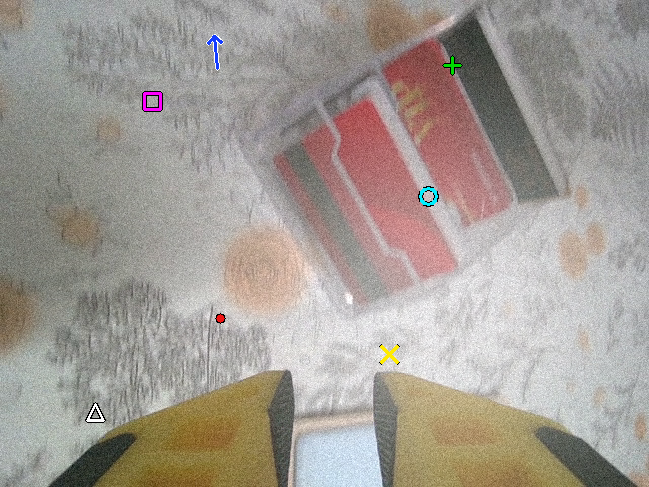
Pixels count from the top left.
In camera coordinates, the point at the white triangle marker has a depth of fifteen centimetres.
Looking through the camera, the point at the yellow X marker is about twenty-two centimetres away.
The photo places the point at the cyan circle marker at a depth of seventeen centimetres.
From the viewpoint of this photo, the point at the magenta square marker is seventeen centimetres away.
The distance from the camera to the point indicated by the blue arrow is nineteen centimetres.
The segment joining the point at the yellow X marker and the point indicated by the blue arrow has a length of nineteen centimetres.
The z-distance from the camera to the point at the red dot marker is seventeen centimetres.
